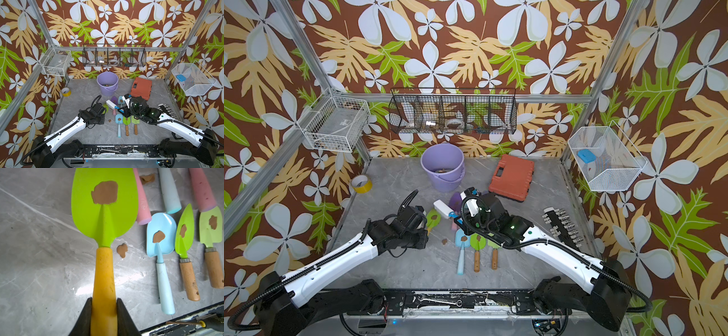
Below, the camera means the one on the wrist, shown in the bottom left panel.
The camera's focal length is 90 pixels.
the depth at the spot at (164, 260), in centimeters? 23.5 cm
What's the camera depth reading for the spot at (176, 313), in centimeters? 25.7 cm
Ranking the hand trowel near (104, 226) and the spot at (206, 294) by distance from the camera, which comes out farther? The spot at (206, 294)
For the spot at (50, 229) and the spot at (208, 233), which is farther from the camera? The spot at (208, 233)
